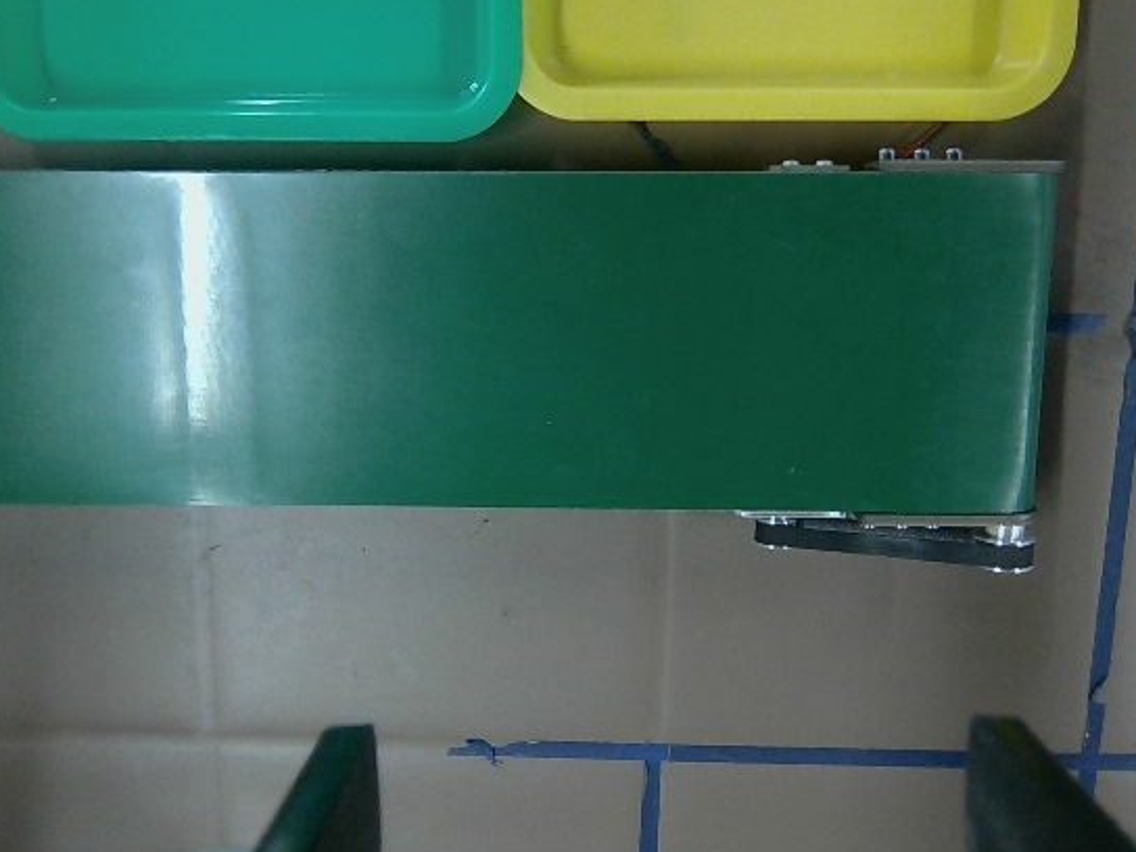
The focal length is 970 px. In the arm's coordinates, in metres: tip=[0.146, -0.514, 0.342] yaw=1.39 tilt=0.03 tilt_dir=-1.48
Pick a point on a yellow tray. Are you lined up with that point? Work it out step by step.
Yellow tray: at (677, 5)
Spot straight below the gripper: (640, 462)
Error right in the image ≈ 0.022 m
Error up in the image ≈ 0.212 m
Image right, in the arm's axes = (cos(yaw), sin(yaw)) = (cos(1.39), sin(1.39)) = (0.180, 0.984)
Image up, in the arm's axes = (-sin(yaw), cos(yaw)) = (-0.984, 0.180)
Move = error right × image right + error up × image up = 0.022 × (0.180, 0.984) + 0.212 × (-0.984, 0.180) = (-0.205, 0.060) m
Target = tip + move = (0.146, -0.514) + (-0.205, 0.060) = (-0.059, -0.454) m
Length of the move = √((-0.205)² + 0.060²) = 0.214 m
Lined up (within 0.02 m)? 0.214 ≥ 0.02, so no
